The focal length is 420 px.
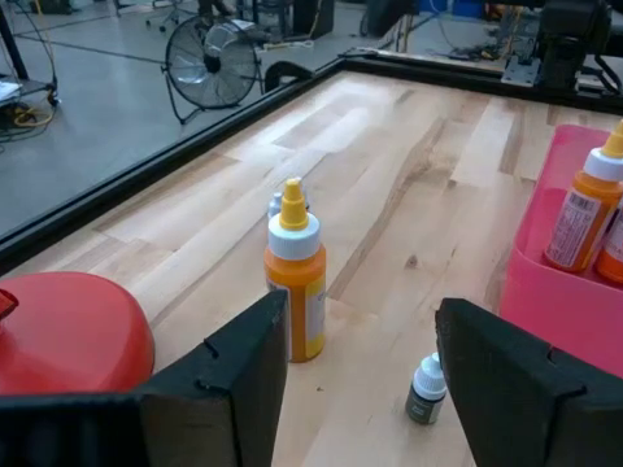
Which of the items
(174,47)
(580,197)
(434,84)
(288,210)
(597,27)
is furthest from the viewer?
(174,47)

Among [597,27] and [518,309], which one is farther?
[597,27]

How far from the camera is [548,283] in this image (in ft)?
0.840

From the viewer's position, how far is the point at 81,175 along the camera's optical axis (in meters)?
2.107

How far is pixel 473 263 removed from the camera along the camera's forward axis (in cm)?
35.7

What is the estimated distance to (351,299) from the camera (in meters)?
0.326

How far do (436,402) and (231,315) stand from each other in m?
0.158

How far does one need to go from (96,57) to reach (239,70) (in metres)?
1.566

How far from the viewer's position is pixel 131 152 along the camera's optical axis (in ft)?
7.588

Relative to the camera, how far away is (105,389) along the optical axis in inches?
9.51

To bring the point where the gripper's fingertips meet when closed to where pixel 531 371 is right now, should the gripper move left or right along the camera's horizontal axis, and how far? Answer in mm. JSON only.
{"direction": "right", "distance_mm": 19}

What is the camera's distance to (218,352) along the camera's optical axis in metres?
0.074

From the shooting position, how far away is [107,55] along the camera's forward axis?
142.26 inches

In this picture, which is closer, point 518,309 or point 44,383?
point 44,383

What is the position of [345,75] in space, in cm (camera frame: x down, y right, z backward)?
(-30.2, 6.7, -80.6)

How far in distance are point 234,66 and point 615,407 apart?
9.961ft

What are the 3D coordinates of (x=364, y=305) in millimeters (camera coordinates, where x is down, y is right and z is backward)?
(55, 41, -321)

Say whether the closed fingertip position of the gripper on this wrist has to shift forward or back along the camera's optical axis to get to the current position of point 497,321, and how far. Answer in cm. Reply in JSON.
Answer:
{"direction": "back", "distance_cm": 2.5}

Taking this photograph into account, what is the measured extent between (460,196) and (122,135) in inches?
96.92

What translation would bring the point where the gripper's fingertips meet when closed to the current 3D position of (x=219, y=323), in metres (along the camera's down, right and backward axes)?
(0.046, -0.081, -0.200)

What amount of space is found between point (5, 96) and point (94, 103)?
48.1 centimetres

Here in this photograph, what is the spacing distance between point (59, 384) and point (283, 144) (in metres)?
0.383

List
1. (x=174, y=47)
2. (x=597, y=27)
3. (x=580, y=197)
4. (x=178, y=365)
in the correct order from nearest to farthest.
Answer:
(x=178, y=365)
(x=580, y=197)
(x=597, y=27)
(x=174, y=47)

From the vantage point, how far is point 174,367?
6.9 centimetres

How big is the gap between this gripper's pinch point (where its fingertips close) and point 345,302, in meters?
0.217

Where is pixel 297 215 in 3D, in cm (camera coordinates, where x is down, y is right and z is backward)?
(-0.9, -0.7, -21.9)
